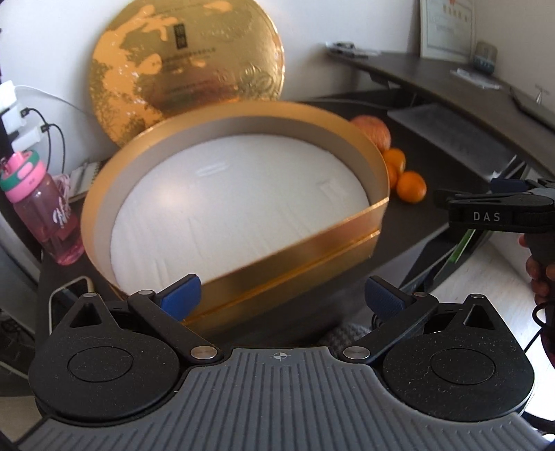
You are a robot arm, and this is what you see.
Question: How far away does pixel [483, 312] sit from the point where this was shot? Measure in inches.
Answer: 2.8 inches

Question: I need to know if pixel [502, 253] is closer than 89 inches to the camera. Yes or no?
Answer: Yes

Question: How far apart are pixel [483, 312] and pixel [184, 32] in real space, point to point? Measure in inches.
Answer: 19.4 inches

